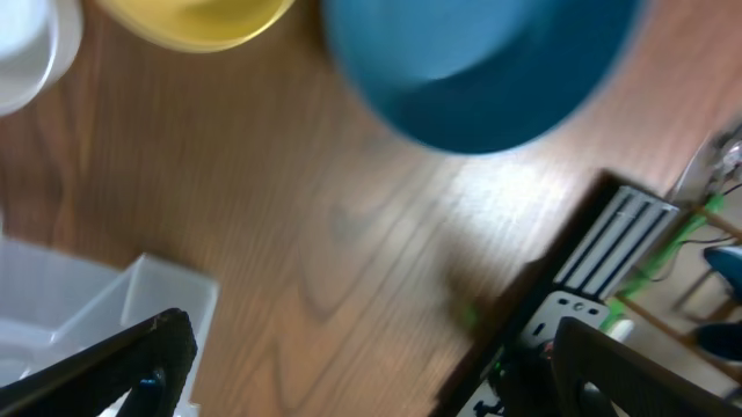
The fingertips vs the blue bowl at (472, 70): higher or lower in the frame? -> lower
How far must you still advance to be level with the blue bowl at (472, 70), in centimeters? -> 21.0
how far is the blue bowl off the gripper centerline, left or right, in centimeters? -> right by 7.3
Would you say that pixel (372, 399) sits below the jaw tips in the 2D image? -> yes
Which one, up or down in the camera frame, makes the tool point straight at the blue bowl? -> up
